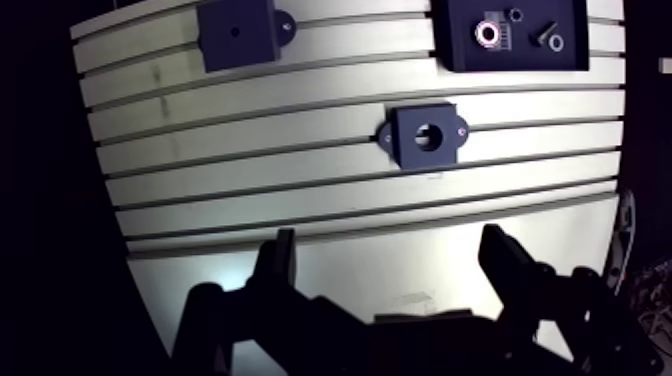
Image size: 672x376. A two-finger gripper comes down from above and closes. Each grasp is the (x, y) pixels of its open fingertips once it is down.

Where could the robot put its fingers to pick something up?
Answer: [[538, 24], [550, 45]]

